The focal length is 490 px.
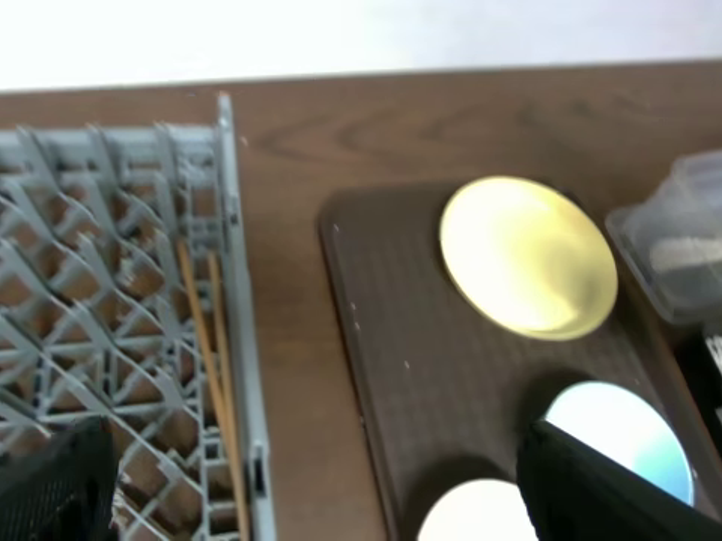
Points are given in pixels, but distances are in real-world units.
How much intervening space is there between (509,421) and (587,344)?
0.395 ft

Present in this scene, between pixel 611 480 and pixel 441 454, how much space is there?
0.357 metres

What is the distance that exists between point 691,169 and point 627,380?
215mm

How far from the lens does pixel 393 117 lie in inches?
23.14

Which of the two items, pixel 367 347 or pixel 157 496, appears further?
pixel 367 347

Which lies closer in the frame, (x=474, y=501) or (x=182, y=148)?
(x=474, y=501)

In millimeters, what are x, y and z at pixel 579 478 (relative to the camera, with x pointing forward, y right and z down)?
(77, 33, 32)

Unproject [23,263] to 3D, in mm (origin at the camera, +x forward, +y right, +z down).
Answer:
(344, -253, -5)

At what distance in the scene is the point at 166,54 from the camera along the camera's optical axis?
0.510 m

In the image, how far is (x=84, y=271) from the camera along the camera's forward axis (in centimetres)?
40.5

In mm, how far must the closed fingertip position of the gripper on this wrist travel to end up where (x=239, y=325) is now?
239

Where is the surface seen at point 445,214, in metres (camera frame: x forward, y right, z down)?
(0.506, 0.085, -0.057)

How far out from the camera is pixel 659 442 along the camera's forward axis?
41.1 cm

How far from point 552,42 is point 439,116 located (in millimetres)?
198

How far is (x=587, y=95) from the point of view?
681 millimetres

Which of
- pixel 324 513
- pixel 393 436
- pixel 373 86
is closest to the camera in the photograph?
pixel 324 513

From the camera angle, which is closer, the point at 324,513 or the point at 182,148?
the point at 324,513

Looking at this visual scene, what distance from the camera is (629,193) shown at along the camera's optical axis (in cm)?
60.6

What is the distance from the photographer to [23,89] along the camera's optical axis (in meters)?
0.492

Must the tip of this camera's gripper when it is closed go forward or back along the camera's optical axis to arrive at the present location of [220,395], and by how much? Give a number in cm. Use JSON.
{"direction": "forward", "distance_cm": 28.0}

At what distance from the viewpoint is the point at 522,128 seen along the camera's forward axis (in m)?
0.624

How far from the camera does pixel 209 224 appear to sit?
448 millimetres

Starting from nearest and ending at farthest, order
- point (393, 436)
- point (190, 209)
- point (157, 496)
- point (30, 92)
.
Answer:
point (157, 496) < point (393, 436) < point (190, 209) < point (30, 92)

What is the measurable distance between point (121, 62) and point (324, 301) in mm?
340

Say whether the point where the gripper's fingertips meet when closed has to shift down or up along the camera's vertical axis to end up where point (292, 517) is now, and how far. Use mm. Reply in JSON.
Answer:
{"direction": "down", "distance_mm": 151}

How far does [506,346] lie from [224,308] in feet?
0.854

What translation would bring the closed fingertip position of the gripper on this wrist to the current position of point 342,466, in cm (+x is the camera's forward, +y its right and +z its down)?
(29.1, -0.6, 12.1)
